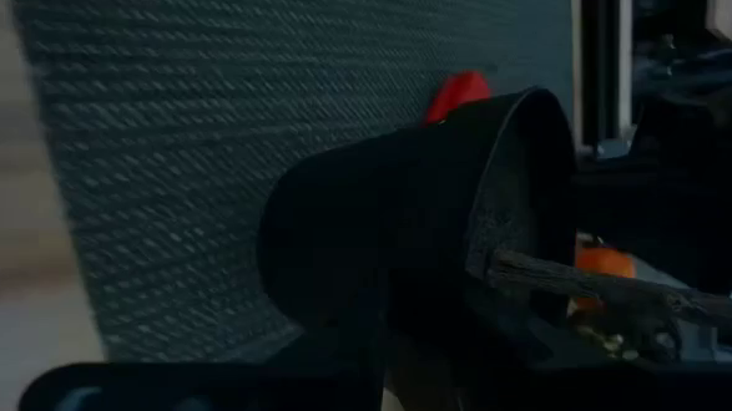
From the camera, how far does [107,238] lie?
0.552ft

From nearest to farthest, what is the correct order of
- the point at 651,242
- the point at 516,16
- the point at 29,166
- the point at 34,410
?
1. the point at 34,410
2. the point at 29,166
3. the point at 651,242
4. the point at 516,16

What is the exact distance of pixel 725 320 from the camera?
14.5 cm

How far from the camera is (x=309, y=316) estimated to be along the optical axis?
17.4 cm

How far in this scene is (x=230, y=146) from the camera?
0.658 feet

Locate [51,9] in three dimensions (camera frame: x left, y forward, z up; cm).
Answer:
(11.5, 15.4, 7.2)

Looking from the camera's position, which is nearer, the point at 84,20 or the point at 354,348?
the point at 354,348

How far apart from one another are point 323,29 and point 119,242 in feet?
0.506

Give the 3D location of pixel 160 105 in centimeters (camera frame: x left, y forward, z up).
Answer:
(8.9, 17.9, 4.4)

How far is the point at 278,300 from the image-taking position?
0.674ft

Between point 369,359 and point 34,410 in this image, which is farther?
point 369,359

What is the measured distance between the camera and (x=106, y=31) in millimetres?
165

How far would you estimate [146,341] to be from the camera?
179 millimetres

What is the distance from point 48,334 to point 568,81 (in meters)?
0.519

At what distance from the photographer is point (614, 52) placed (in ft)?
1.502

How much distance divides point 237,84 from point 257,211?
0.064 metres

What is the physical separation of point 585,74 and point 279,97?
40.3 centimetres

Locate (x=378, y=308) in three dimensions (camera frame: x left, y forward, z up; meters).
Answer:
(-0.002, 0.078, -0.020)

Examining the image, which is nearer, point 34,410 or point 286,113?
point 34,410

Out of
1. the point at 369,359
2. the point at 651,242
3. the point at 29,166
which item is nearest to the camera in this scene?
the point at 369,359

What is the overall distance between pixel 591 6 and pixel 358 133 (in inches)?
14.80

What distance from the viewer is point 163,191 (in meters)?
0.182
